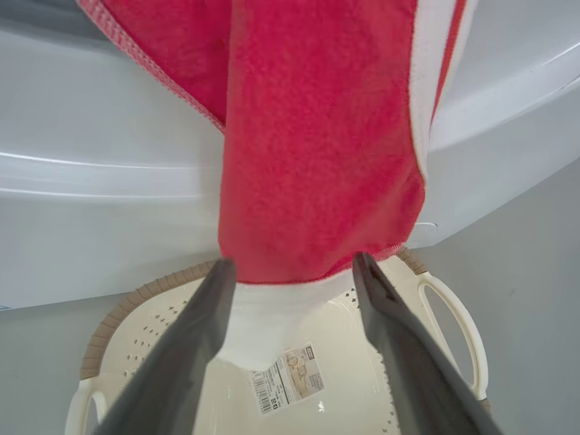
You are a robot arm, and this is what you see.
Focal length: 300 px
Is the spot at pixel <280, 269> in front of the spot at pixel <554, 320>, as seen from the camera? Write 1 for yes and 0 for no. Answer: 1
Camera distance of the spot at pixel <125, 211>? Answer: That's 183 mm.
Where along the depth axis is the spot at pixel <449, 203>, counting from the camera? Answer: 299 mm.
